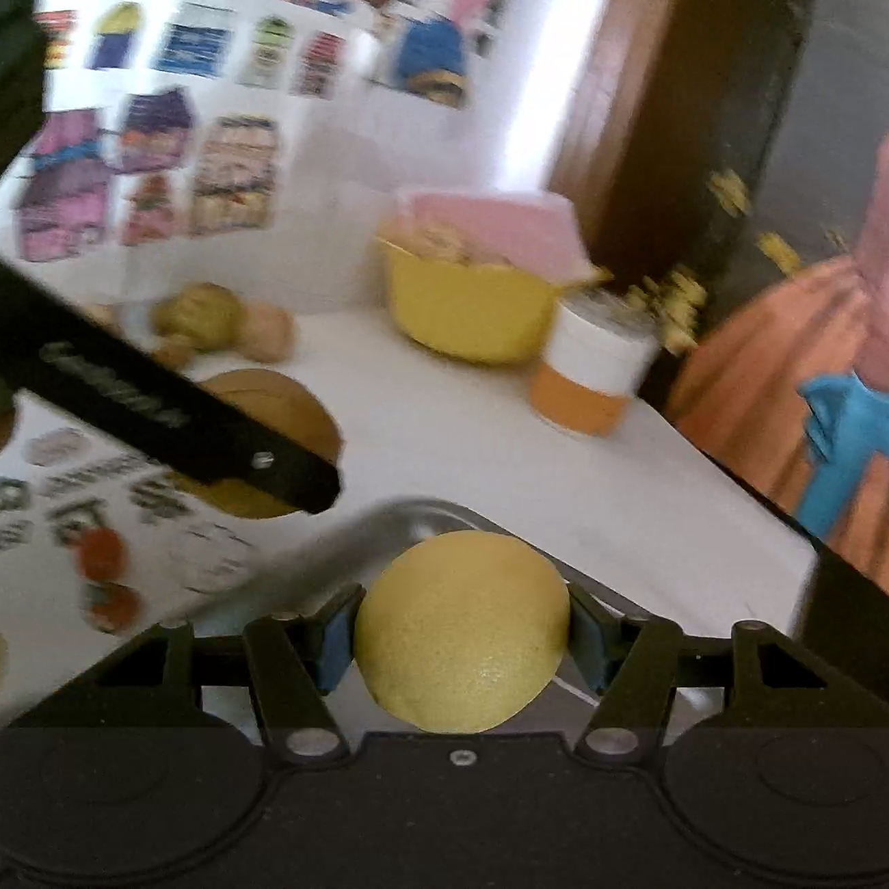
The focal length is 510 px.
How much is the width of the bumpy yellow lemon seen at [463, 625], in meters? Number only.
0.047

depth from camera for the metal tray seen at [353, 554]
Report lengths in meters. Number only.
0.233

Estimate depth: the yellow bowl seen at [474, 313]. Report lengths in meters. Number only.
0.402

